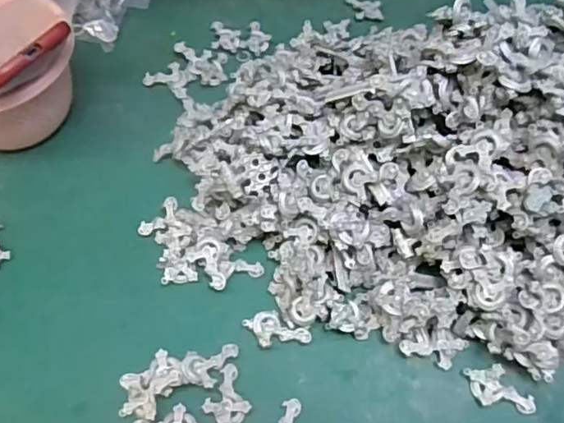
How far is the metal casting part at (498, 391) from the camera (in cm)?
41.5
